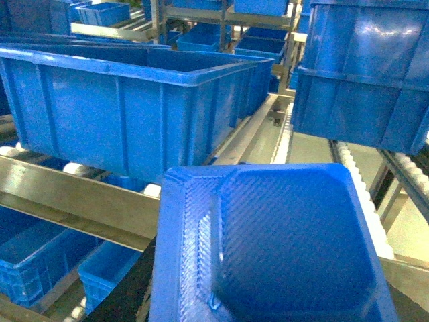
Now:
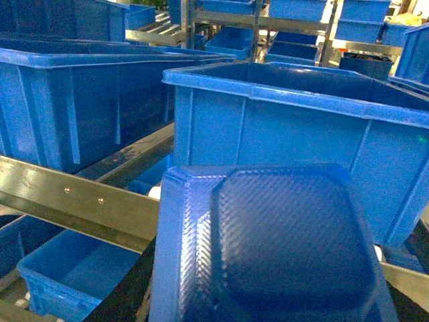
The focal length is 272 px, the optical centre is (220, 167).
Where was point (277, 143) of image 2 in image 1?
[101, 107]
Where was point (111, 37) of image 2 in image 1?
[54, 30]
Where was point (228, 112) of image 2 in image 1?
[61, 82]
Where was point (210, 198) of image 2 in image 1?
moved
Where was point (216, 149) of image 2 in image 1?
[61, 116]
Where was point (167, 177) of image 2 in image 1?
on the gripper
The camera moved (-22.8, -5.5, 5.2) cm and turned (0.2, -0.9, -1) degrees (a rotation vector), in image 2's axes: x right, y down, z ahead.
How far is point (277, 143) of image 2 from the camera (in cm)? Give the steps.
Match in image 1: (101, 107)
Lens distortion: small
With the camera's turn undone = (101, 107) rotated by (-0.2, 0.9, 1) degrees = (107, 106)
Disparity in x = 107 - 277 = -170 px
Pixels from centre = 107 - 220 = -113 px
Depth = (focal length × move right - pixels from centre × move ahead) / disparity = (272 × (-22.8) - (-113) × 5.2) / (-170) = (-6201.6 - (-587.6)) / (-170) = -5614 / (-170) = 33.0 cm
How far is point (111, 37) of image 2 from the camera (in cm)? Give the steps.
Match in image 1: (54, 30)
Lens distortion: small
With the camera's turn undone = (54, 30) rotated by (-0.2, 0.9, 1) degrees = (62, 30)
Disparity in x = 62 - 111 = -49 px
Pixels from centre = 62 - 220 = -158 px
Depth = (focal length × move right - pixels from centre × move ahead) / disparity = (272 × (-22.8) - (-158) × 5.2) / (-49) = (-6201.6 - (-821.6)) / (-49) = -5380 / (-49) = 109.8 cm
